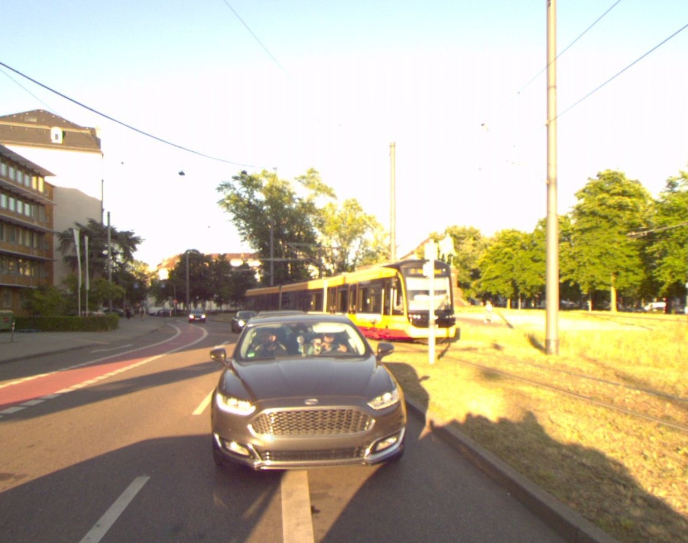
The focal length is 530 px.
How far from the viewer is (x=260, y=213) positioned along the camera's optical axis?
237 feet

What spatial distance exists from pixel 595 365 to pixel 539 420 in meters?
8.57

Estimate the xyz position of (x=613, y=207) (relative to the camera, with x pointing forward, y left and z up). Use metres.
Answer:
(60.19, -27.71, 6.48)

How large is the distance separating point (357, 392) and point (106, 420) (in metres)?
4.92

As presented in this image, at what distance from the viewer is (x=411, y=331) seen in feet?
68.5

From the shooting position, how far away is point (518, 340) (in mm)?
23216

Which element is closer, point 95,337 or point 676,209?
point 95,337

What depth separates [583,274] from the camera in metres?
63.7

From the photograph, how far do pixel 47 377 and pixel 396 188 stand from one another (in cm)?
2284

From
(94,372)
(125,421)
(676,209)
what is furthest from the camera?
(676,209)

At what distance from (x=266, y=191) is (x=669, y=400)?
2603 inches

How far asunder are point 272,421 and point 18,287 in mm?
54804

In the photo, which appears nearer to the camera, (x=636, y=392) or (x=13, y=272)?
(x=636, y=392)

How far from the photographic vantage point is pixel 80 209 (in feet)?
199

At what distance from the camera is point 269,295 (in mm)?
46294

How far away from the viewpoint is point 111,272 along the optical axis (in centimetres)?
5191

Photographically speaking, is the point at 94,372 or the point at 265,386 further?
the point at 94,372

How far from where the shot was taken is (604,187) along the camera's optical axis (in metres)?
63.4

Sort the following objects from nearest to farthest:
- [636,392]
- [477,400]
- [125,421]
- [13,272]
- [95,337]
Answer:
[125,421]
[477,400]
[636,392]
[95,337]
[13,272]

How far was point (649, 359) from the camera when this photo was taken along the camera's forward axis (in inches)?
618

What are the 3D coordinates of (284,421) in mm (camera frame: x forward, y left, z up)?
(4334, 530, -1259)

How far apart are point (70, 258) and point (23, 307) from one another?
905cm

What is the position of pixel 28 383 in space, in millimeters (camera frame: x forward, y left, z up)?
(11962, 7713, -2724)
